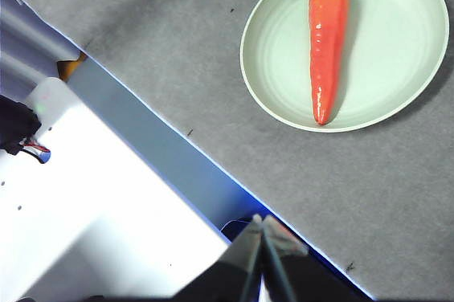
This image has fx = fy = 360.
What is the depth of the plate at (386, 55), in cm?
33.4
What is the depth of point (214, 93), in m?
0.406
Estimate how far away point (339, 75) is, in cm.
36.3
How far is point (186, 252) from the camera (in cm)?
36.0
